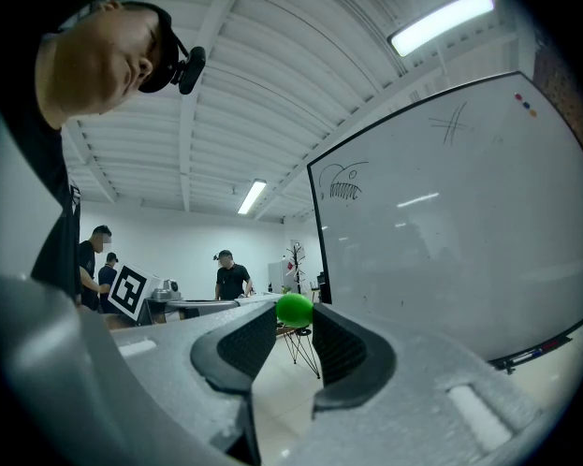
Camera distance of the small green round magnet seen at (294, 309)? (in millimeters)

98

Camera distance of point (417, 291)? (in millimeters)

299

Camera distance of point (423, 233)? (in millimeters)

312

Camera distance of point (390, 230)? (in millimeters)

383

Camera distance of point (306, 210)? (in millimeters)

3901

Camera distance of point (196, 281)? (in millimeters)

2583

